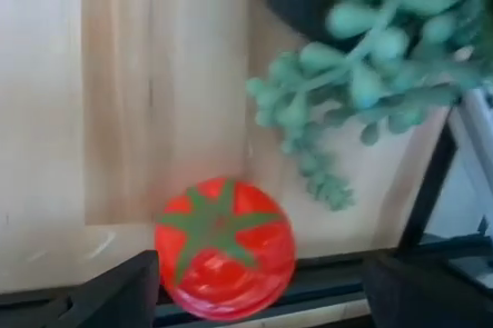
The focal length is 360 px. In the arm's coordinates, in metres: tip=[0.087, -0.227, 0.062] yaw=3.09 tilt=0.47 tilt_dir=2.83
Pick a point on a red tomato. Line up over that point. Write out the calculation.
Red tomato: at (226, 250)
Going straight down, the gripper lands at: (224, 226)
Offset right in the picture: about -0.002 m
Offset up in the picture: about -0.006 m
Picture right, in the arm's axes = (cos(yaw), sin(yaw)) = (cos(3.09), sin(3.09)) = (-0.999, 0.052)
Picture up, in the arm's axes = (-sin(yaw), cos(yaw)) = (-0.052, -0.999)
Move = offset right * picture right + offset up * picture up = -0.002 * (-0.999, 0.052) + (-0.006) * (-0.052, -0.999) = (0.002, 0.006) m
New position = tip + move = (0.087, -0.227) + (0.002, 0.006) = (0.089, -0.221) m
Distance to move = sqrt(0.002^2 + 0.006^2) = 0.006 m
Lined up already (within 0.02 m)? 0.006 < 0.02, so yes
